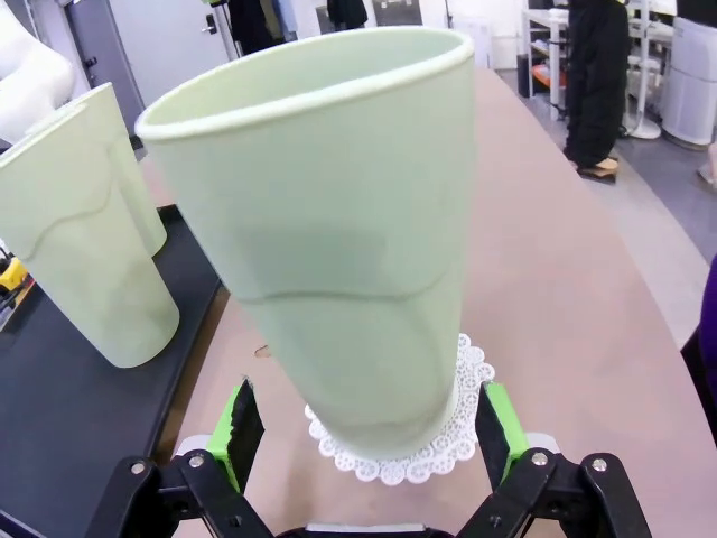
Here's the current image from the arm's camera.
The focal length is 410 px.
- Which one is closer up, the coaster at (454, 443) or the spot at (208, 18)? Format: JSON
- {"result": "coaster at (454, 443)"}
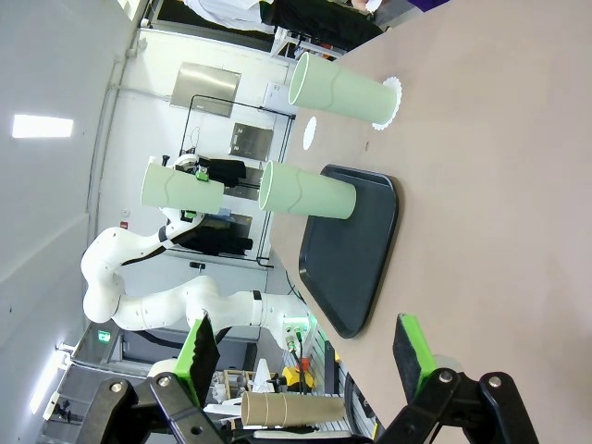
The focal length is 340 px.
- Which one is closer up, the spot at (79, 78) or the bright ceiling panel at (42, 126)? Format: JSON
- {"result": "bright ceiling panel at (42, 126)"}
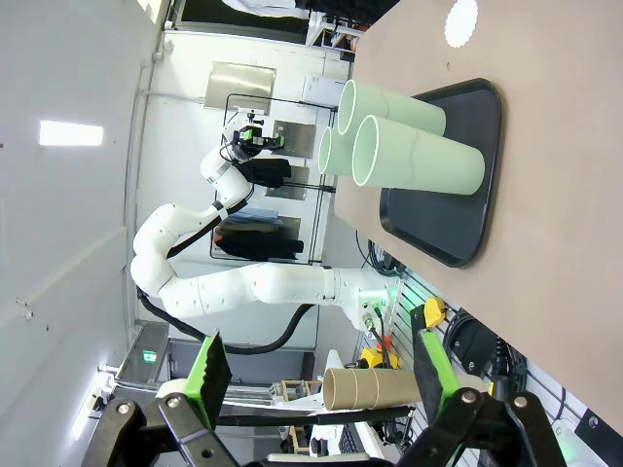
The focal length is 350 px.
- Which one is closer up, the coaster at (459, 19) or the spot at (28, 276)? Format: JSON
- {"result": "coaster at (459, 19)"}
